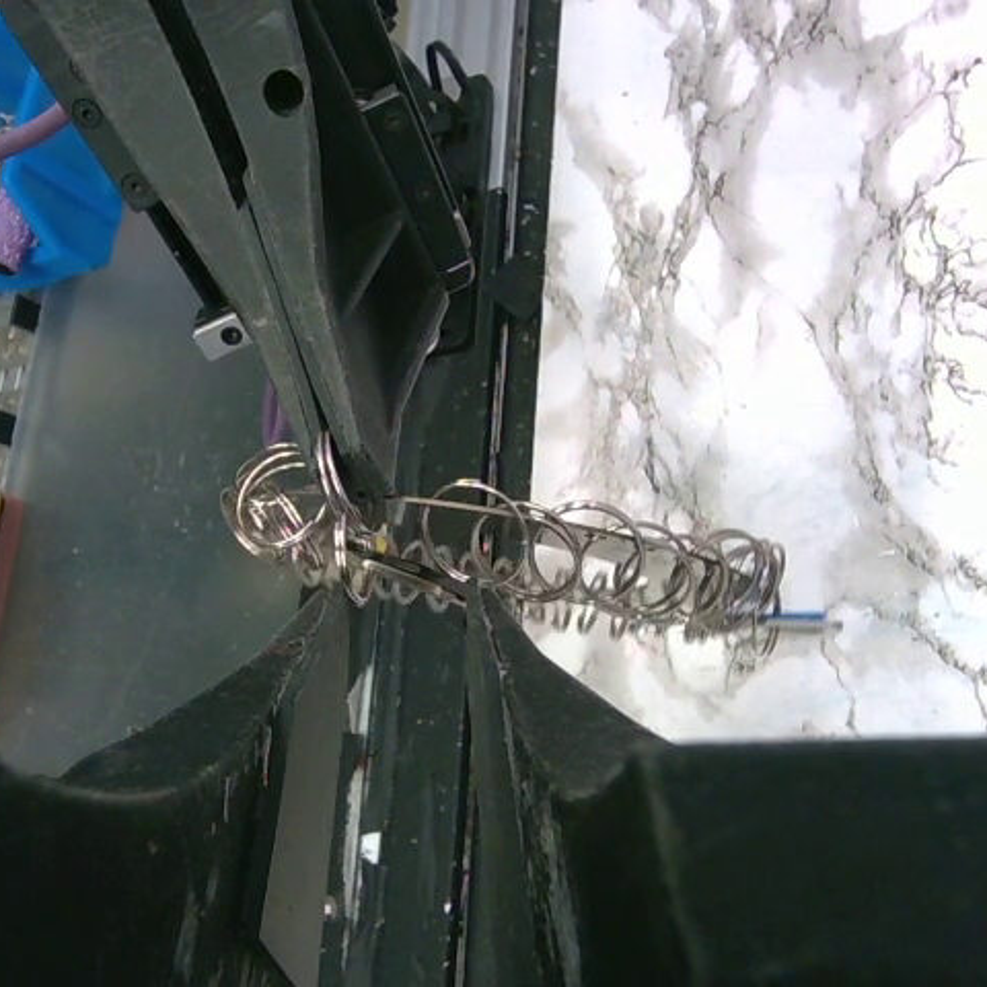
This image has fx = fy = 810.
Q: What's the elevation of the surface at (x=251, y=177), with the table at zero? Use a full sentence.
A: The surface at (x=251, y=177) is 11.6 inches above the table.
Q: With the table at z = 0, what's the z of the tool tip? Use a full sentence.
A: The tool tip's height over the table is 10.4 inches.
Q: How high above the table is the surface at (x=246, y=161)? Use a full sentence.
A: Measured up from the table, the surface at (x=246, y=161) is at 11.5 inches.
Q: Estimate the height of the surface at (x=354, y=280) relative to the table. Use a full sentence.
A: The surface at (x=354, y=280) is 10.6 inches above the table.
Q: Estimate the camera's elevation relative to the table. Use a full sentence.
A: The camera is 15.3 inches above the table.
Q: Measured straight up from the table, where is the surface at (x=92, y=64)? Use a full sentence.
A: The surface at (x=92, y=64) is 12.5 inches above the table.
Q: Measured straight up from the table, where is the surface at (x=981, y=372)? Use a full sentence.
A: The surface at (x=981, y=372) is 0.0 inches above the table.
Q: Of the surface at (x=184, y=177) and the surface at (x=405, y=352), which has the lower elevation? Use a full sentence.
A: The one that's lower is the surface at (x=405, y=352).
